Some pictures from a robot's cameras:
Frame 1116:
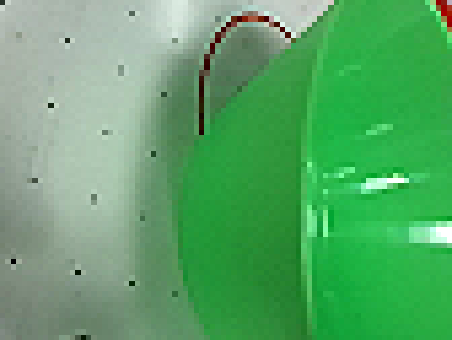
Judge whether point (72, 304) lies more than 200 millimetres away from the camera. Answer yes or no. no
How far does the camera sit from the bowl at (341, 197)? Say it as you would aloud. two hundred eighty-three millimetres
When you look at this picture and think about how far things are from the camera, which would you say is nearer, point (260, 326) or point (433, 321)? point (260, 326)
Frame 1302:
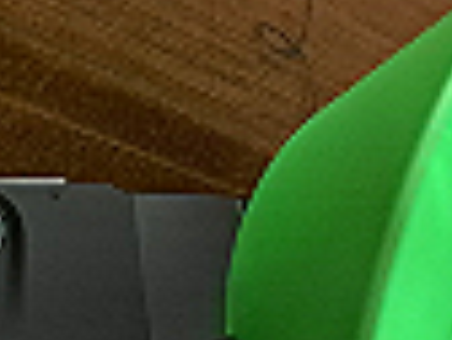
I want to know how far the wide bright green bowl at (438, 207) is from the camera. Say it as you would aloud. one hundred eighty-eight millimetres
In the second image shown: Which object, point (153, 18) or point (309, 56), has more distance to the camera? point (309, 56)
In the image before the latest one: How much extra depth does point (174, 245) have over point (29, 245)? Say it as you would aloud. fifty-two millimetres
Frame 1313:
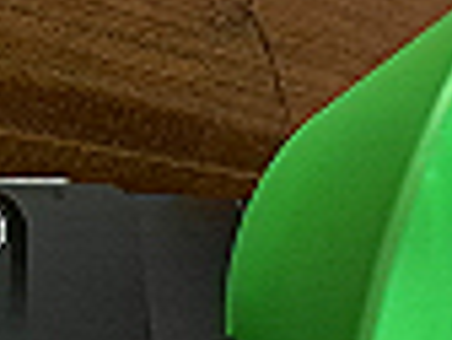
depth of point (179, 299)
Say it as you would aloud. five hundred forty-nine millimetres
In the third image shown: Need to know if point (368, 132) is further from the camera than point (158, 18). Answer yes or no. no
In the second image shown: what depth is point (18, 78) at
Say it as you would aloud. seven hundred ninety-three millimetres
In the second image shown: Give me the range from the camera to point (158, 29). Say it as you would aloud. nine hundred seventy-eight millimetres
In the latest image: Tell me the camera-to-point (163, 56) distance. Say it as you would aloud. nine hundred sixty-two millimetres
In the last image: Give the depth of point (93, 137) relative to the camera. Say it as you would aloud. eight hundred thirty-nine millimetres
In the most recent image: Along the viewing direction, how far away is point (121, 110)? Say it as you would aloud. eight hundred eighty-one millimetres
